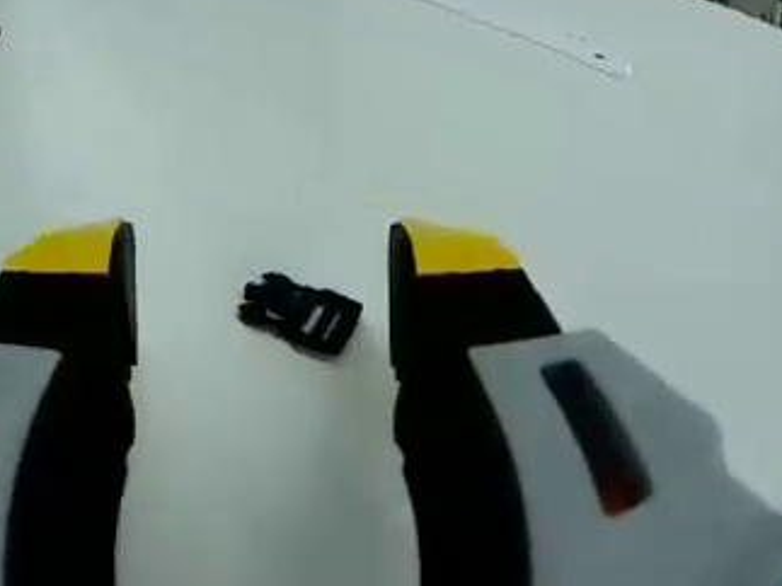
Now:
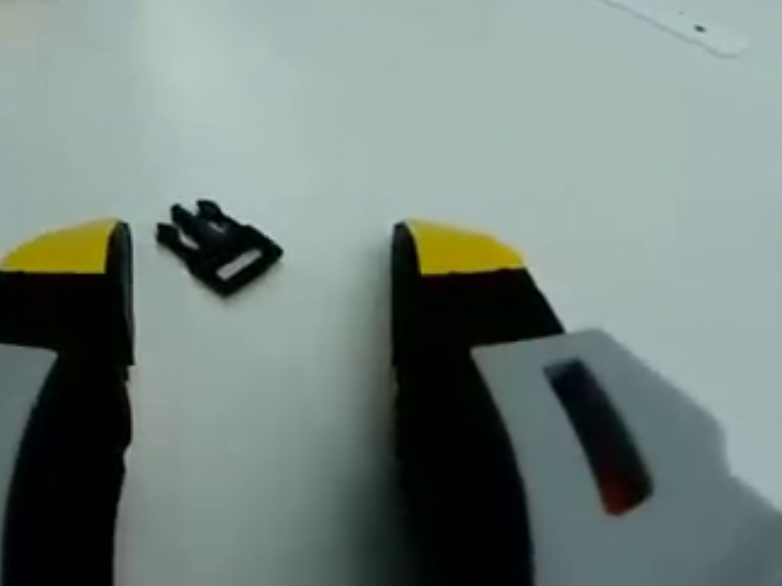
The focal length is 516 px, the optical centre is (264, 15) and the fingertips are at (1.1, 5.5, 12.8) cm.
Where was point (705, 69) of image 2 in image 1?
[603, 90]
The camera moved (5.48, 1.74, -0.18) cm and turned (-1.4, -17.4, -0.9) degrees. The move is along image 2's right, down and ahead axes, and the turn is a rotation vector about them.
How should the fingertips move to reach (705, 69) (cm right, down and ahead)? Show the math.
In image 1: (603, 90)
Lens distortion: too large to triangulate
Depth by eye ≈ 21.8 cm
Right of the camera ≈ 25.8 cm
Down from the camera ≈ 3.1 cm
From the fingertips = (right, down, depth) - fingertips = (25.8, 3.1, 21.8) - (1.1, 5.5, 12.8) = (24.7, -2.4, 9.0) cm
Between the fingers? no
